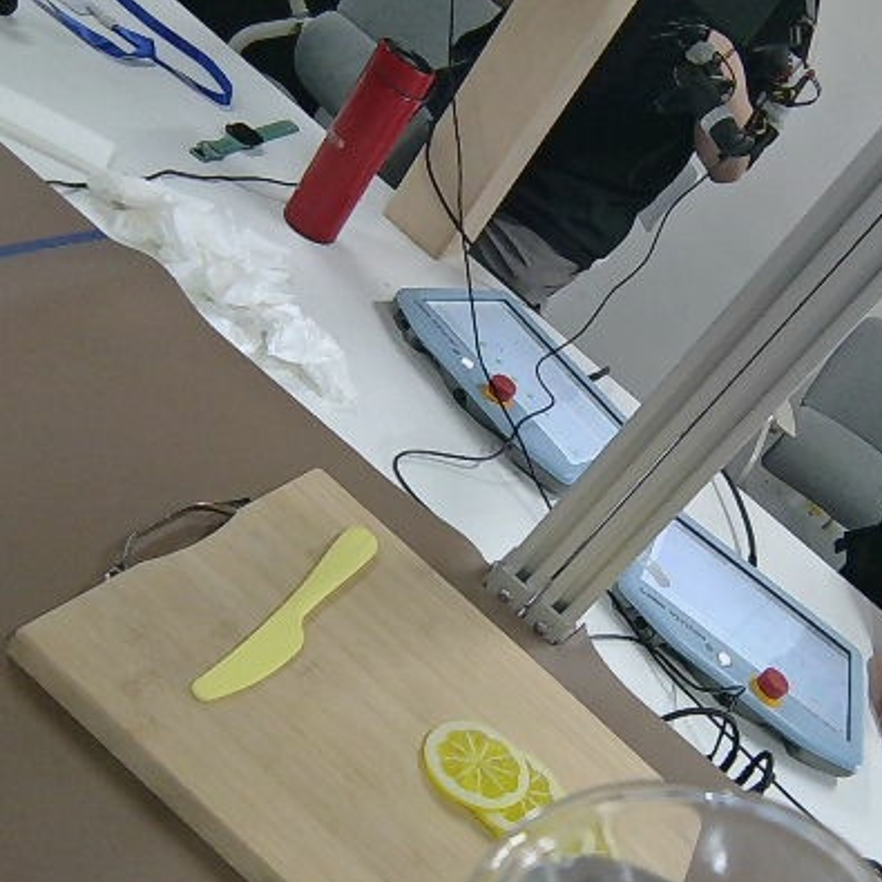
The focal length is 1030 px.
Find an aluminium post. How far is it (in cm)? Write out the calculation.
Position in the image: (818, 282)
Edges: (800, 224), (879, 297)
Apparent size = √((879 − 800)² + (297 − 224)²) = 108 px
Physical size ≈ 5.7 cm
Depth = focal length × physical size ÷ apparent size = 1030 × 5.7 ÷ 108 = 54.4 cm
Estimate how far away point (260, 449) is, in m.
0.66
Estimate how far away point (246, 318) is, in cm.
91.8
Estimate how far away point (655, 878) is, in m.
0.23
